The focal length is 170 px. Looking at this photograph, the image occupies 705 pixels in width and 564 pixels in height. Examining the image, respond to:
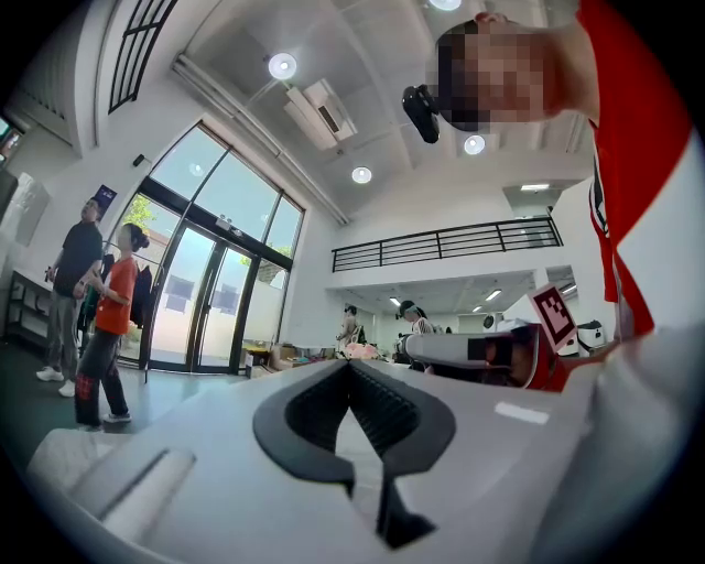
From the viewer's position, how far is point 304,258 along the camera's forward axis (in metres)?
4.136

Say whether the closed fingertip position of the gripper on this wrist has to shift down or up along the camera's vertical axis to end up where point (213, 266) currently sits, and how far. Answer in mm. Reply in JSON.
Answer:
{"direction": "up", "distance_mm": 279}

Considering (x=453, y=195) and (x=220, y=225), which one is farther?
(x=453, y=195)

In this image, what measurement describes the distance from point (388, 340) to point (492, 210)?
20.161ft

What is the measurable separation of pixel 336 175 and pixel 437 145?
10.387 ft

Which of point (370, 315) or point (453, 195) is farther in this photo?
point (370, 315)

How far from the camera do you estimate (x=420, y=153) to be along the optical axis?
12.985 feet

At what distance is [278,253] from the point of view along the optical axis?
3.663 meters

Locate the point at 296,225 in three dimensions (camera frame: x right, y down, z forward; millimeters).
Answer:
(-1449, -1498, 4402)

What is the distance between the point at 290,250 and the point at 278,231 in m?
0.567

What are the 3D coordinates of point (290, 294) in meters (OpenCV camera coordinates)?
(-1.371, 0.368, 3.757)

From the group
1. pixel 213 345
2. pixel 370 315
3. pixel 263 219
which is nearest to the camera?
pixel 213 345

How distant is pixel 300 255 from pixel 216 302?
2170 millimetres

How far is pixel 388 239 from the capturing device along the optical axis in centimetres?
438.4

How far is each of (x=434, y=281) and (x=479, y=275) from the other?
1.009 m

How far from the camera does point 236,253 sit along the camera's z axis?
283.8 cm

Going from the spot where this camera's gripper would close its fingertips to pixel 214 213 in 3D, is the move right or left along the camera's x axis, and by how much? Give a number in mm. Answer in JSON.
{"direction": "left", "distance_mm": 2459}

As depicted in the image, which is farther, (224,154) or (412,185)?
(412,185)

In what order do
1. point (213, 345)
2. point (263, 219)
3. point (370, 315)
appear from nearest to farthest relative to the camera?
point (213, 345), point (263, 219), point (370, 315)

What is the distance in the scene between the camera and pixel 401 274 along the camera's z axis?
151.89 inches

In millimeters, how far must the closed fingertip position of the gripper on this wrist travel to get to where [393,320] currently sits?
7590

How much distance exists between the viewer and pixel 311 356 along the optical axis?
348.3cm

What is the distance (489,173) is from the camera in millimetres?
3450

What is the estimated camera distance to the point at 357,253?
4.843m

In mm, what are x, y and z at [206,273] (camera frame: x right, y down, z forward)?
(-2411, -88, 2316)

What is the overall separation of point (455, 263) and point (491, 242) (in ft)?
3.542

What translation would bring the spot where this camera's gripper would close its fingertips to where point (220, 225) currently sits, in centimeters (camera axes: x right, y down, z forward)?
(-229.4, -101.5, 236.0)
